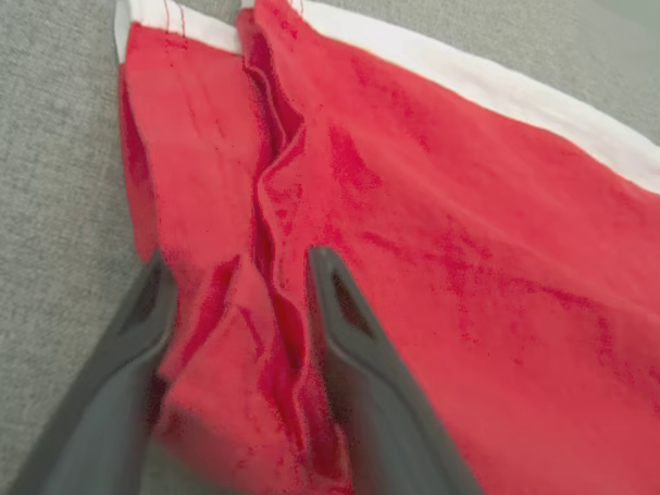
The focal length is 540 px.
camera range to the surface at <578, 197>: 19.0 cm.
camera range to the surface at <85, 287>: 10.9 cm.
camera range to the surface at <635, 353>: 15.6 cm.
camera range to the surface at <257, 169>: 12.6 cm.
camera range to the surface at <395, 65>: 17.5 cm.
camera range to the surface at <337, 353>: 8.4 cm.
